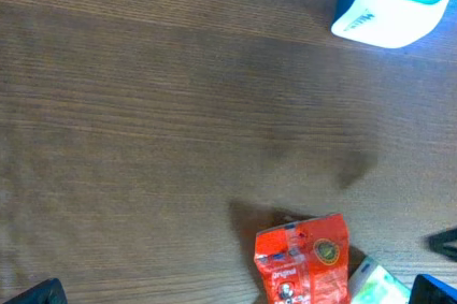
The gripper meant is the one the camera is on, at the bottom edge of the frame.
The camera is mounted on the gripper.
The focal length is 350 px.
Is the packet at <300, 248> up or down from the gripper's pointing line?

Shift down.

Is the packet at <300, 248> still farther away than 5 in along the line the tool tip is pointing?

Yes.

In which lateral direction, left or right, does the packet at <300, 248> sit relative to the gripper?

Hmm, right.

